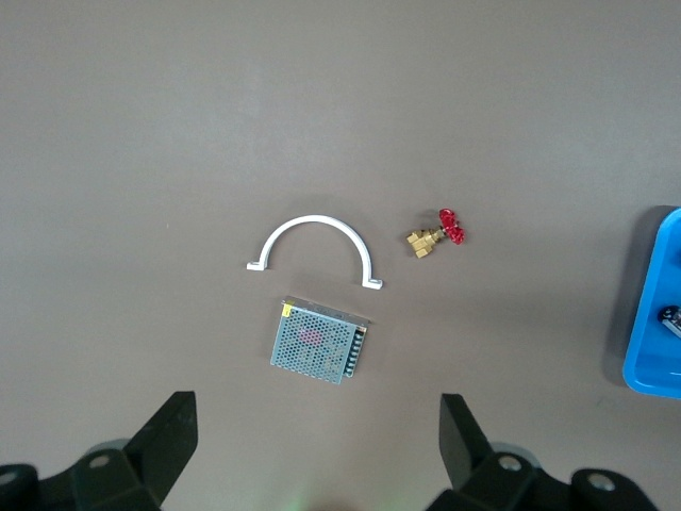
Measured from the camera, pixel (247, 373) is 26.1 in away.
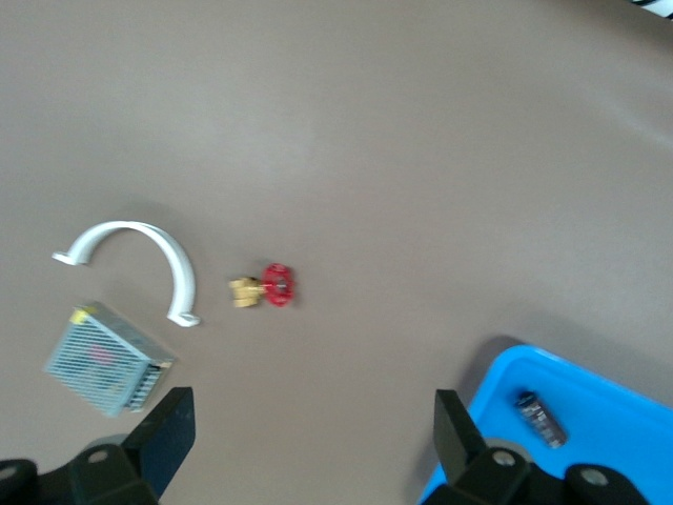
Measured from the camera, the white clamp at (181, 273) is 19.8 in away.
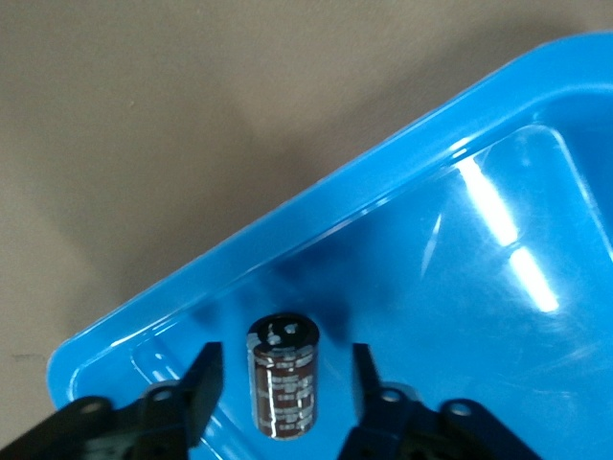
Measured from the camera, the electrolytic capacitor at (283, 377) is 5.7 in away.
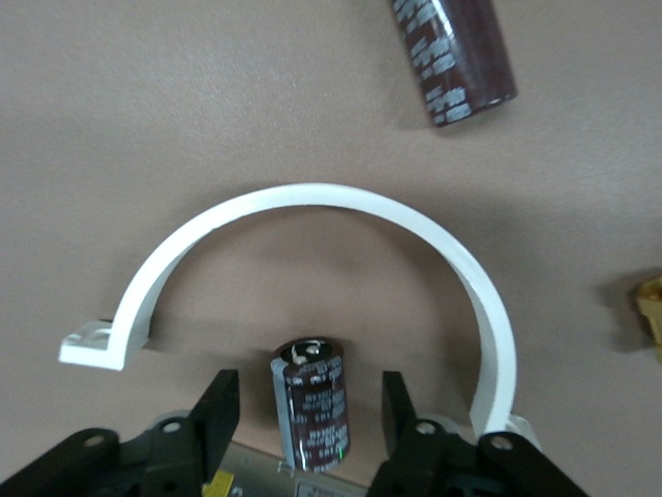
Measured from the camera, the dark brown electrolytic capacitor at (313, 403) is 6.0 in away.
